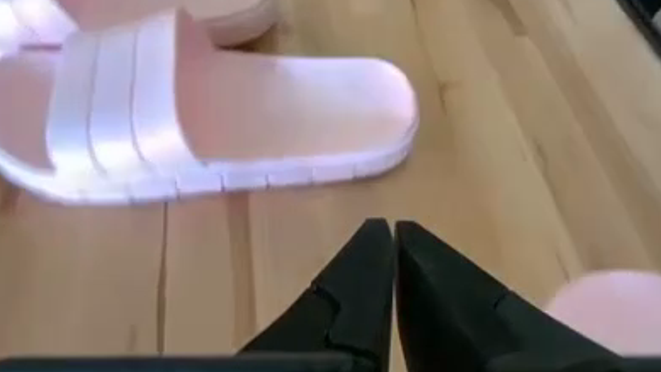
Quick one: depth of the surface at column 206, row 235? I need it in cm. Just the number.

29.8

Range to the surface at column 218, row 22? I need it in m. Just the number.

0.354

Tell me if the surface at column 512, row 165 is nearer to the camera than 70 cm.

Yes.

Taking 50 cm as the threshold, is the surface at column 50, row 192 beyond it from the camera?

No.

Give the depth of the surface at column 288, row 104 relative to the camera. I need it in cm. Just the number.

32.0

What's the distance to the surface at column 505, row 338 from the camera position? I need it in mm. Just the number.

62

